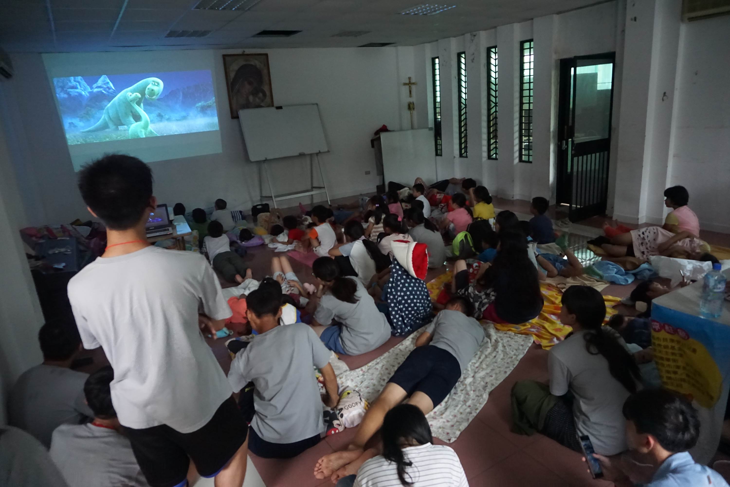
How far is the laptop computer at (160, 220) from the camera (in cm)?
466.8
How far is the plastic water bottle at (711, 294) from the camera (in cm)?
190.0
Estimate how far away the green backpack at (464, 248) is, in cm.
434.8
